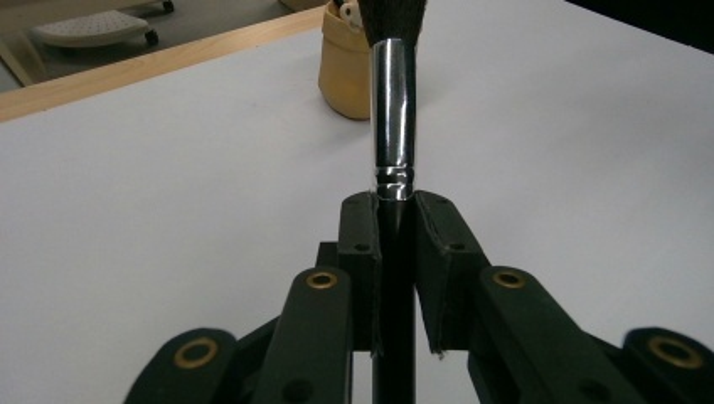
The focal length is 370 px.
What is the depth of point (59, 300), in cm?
20.3
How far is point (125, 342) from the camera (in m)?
0.188
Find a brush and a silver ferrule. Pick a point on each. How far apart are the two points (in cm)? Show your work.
Brush: pixel (393, 17), depth ≈ 8.8 cm
Silver ferrule: pixel (393, 54), depth ≈ 8.9 cm
Difference across the image ≈ 0.9 cm
Depth difference = 8.9 - 8.8 = 0.1 cm
Straight-line distance = sqrt(difference across the image^2 + depth difference^2) = sqrt(0.9^2 + 0.1^2) = 0.9 cm
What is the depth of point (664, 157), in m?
0.286
